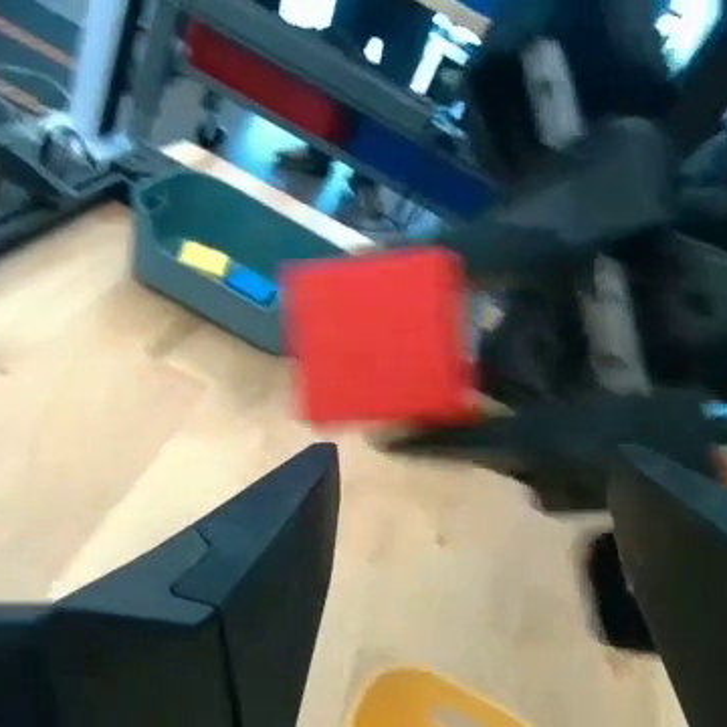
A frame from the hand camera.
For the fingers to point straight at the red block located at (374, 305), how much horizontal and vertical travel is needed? 1.7 cm left, 2.6 cm up
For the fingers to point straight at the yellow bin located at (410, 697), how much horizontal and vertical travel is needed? 1.2 cm left, 16.1 cm down
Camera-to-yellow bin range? 26.6 cm
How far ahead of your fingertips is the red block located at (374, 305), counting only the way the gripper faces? 1.6 cm
